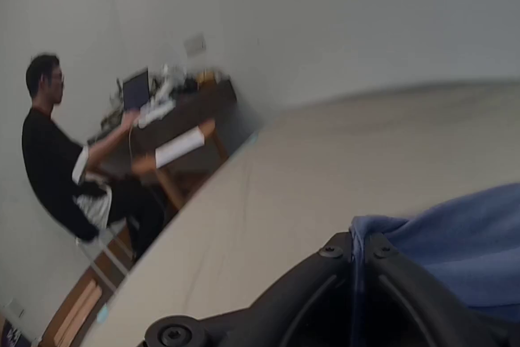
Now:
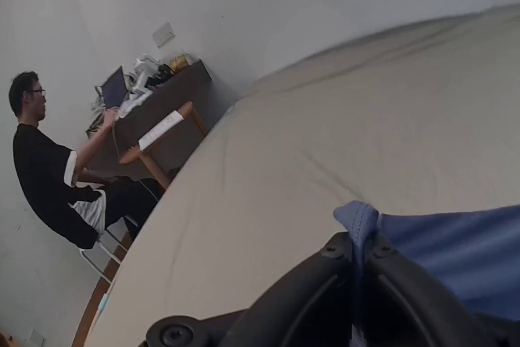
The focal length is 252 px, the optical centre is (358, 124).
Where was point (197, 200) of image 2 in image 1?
[213, 241]
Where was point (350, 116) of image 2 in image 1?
[382, 187]
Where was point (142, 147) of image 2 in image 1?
[159, 162]
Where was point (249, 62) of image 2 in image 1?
[278, 90]
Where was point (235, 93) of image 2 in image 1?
[260, 119]
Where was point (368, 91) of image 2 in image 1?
[401, 158]
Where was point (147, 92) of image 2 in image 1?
[171, 102]
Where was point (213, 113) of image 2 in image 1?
[235, 138]
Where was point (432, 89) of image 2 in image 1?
[467, 171]
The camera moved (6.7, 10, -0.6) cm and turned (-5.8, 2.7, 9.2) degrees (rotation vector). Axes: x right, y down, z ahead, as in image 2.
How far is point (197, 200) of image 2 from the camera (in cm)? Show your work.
Same point in image 1: (213, 241)
Lens distortion: too large to triangulate
Depth ≈ 53.3 cm
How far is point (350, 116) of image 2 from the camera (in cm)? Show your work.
Same point in image 1: (382, 187)
Lens distortion: small
With the camera's turn undone = (382, 187) rotated by (5.8, -2.7, -9.2) degrees = (377, 157)
Parallax in y = 157 - 116 = 41 px
Pixels from centre = 157 - 124 = 33 px
Depth = (focal length * move down - pixels from centre * move ahead) / parallax = (252 * 10 - 33 * (-0.6)) / 41 = (2520 - (-19.8)) / 41 = 2539.8 / 41 = 61.9 cm
